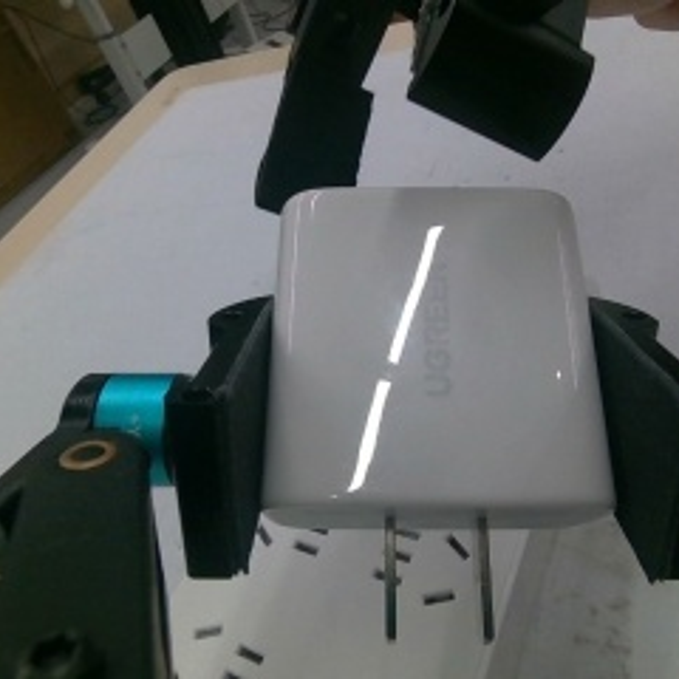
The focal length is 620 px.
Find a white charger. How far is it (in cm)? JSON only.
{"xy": [434, 420], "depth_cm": 7.5}
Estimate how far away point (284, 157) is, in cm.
14.9
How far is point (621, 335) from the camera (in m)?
0.076
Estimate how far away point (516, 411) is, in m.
0.075
